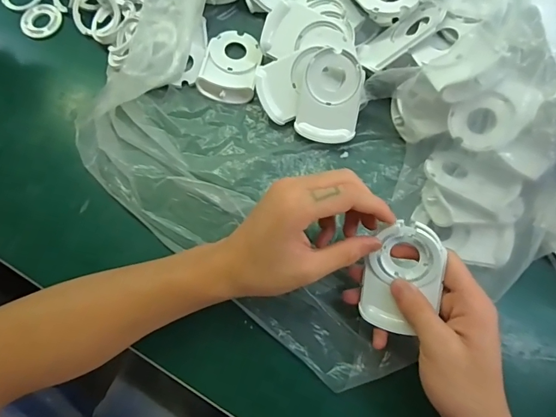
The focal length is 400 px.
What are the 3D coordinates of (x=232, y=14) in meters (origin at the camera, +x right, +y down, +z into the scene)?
(-0.052, -0.220, 0.454)

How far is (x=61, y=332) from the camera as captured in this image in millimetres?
296

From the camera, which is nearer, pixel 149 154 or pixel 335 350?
pixel 335 350

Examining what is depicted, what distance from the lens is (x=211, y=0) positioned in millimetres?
443

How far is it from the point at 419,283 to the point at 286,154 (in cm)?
17.3

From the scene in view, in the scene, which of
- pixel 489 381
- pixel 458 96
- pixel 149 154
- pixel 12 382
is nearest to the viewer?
pixel 489 381

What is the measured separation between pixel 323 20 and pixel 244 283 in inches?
10.43

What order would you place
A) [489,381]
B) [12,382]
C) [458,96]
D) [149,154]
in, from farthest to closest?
1. [149,154]
2. [458,96]
3. [12,382]
4. [489,381]

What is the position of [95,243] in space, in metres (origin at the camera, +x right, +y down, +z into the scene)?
(-0.170, 0.032, 0.372)

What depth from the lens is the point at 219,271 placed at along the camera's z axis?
287 mm

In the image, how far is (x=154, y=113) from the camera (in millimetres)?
405

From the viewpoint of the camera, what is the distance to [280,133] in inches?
16.04

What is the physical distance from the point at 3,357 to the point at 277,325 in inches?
8.18

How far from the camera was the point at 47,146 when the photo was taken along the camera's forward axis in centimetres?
40.3

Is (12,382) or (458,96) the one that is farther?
(458,96)

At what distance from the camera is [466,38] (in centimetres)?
34.6

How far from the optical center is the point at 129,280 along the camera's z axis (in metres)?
0.303

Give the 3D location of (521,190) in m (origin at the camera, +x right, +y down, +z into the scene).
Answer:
(0.216, -0.016, 0.354)

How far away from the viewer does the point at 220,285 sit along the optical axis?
29.1 centimetres

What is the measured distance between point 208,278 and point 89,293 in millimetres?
96

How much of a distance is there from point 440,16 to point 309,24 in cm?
11.9

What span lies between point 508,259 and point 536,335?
7.0 centimetres
